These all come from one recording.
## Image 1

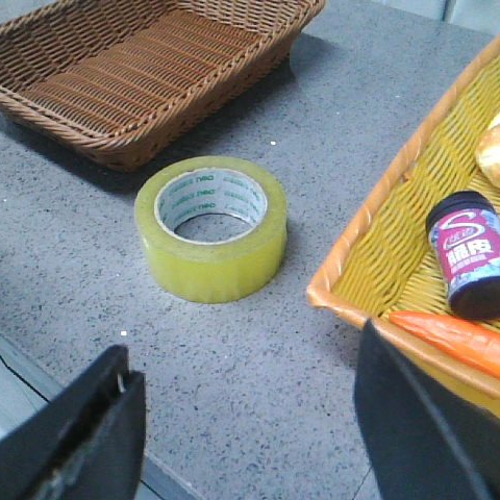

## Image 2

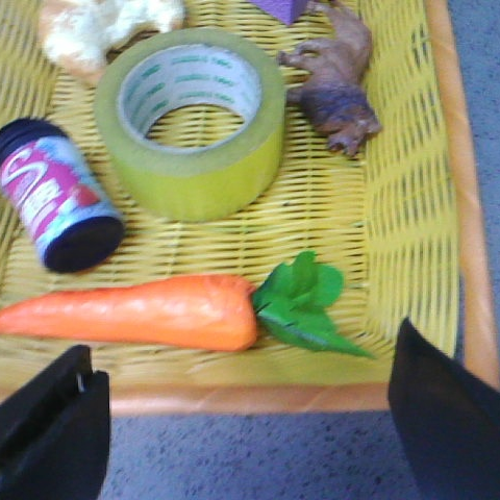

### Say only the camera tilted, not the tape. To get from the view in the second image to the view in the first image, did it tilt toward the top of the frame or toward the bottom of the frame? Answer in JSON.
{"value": "toward the top of the frame"}

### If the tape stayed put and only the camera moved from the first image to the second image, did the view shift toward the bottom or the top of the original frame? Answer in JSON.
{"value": "the bottom"}

